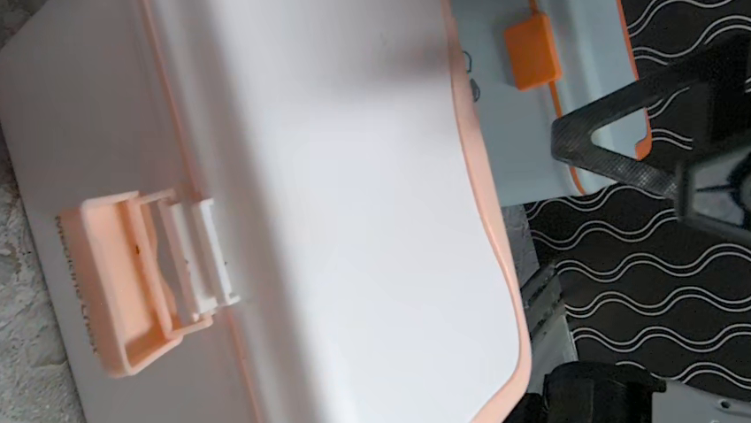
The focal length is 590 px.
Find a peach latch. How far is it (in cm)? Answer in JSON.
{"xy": [141, 311], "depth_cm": 16.7}
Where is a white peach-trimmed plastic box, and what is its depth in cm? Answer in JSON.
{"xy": [235, 104], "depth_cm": 17.2}
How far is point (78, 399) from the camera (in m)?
0.274
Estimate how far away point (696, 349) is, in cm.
65.8
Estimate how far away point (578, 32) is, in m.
0.420
